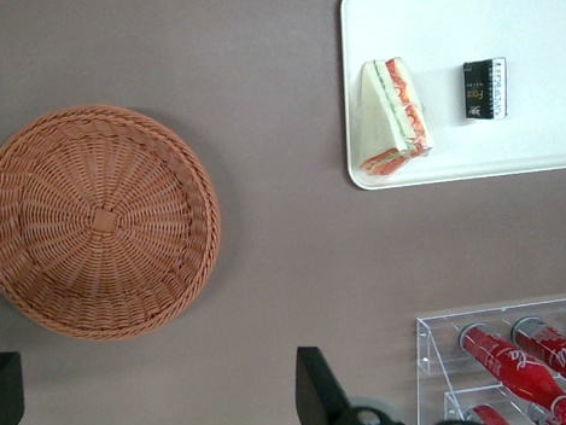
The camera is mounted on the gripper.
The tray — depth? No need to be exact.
~62 cm

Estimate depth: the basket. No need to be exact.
~61 cm

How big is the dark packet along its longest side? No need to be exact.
~7 cm

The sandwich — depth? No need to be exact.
~54 cm

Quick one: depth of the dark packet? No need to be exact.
~58 cm

